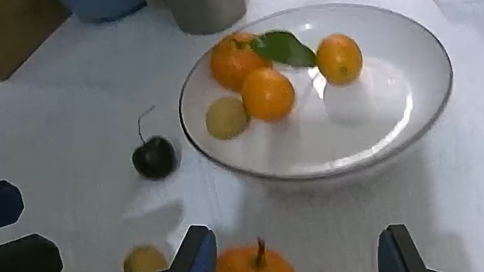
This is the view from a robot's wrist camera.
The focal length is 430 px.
Q1. In standard image coordinates, where y grows downward, which of the yellow fruit at x=339, y=54 or the dark round fruit at x=156, y=159 has the smaller y value?
A1. The yellow fruit.

Q2. Pulling a blind down over this picture from the top, which disappears first: the yellow fruit at x=339, y=54 or the dark round fruit at x=156, y=159?
A2. The yellow fruit.

Q3. If objects are stored in an array ordered by image column, with index 0 at the left, which gets the last index: the dark round fruit at x=156, y=159 or the yellow fruit at x=339, y=54?
A3. The yellow fruit.

